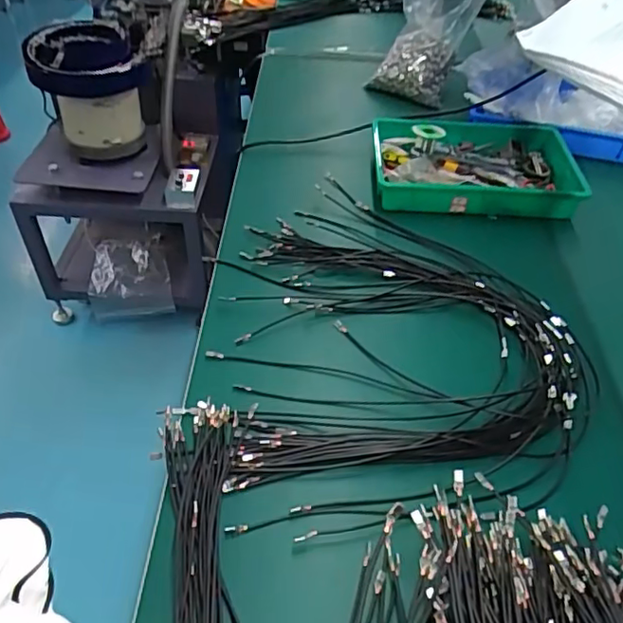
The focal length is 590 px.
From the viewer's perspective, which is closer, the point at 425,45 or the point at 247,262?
the point at 247,262

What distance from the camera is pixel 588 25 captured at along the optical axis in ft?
1.635

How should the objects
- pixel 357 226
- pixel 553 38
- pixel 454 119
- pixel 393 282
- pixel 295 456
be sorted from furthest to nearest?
pixel 454 119 > pixel 357 226 > pixel 393 282 > pixel 295 456 > pixel 553 38

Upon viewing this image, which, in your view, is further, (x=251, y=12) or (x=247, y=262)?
(x=251, y=12)

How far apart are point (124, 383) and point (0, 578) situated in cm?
164.2

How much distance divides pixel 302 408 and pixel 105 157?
1049mm

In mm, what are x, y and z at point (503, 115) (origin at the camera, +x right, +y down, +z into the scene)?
(380, -388, 1162)

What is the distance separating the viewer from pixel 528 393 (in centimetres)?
72.1

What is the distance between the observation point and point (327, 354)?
79.7cm

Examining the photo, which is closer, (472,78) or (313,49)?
(472,78)

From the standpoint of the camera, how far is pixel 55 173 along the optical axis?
146.1cm

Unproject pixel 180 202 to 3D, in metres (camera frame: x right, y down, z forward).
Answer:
(-0.320, -0.267, 1.437)

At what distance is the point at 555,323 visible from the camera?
2.706 feet

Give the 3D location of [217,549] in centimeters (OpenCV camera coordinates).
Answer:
(-9.5, 24.0, 59.5)

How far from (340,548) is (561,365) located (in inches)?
14.72

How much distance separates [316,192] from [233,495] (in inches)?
22.73

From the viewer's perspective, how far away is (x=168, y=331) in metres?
1.739

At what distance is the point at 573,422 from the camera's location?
2.327ft

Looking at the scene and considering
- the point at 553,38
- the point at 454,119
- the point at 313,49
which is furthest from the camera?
the point at 313,49

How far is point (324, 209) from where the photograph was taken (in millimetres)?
1023

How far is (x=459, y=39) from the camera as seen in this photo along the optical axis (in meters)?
1.251

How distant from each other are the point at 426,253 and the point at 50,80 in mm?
923

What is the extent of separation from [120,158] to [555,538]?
52.26 inches
